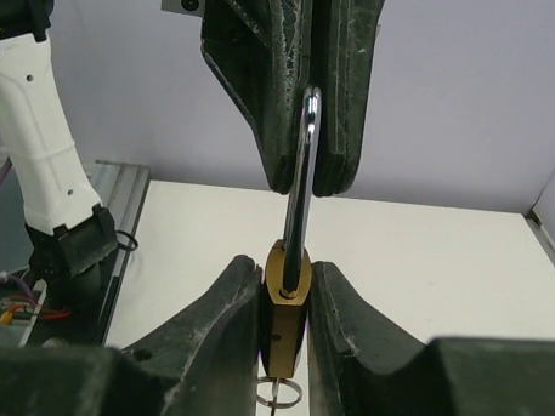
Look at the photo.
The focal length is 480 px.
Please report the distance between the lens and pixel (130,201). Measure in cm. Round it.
I'd say 77cm.

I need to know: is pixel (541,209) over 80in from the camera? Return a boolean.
False

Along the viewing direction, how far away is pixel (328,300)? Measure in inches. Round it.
Roughly 4in from the viewpoint.

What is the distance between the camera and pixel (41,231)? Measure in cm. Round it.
51cm.

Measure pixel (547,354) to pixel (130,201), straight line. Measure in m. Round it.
Roughly 0.78m in a straight line.

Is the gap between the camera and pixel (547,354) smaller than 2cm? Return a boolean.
False

